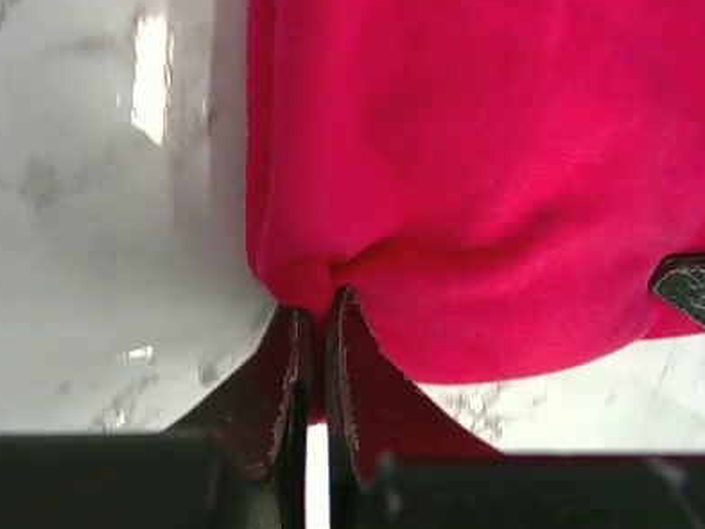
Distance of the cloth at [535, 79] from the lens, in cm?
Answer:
14.5 centimetres.
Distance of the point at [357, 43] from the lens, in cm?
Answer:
12.6 centimetres.
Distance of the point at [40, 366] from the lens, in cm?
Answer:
13.0 centimetres.
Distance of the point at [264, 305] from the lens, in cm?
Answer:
15.2 centimetres.
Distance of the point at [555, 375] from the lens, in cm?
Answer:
22.0 centimetres.
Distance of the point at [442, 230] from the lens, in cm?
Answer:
15.1 centimetres.
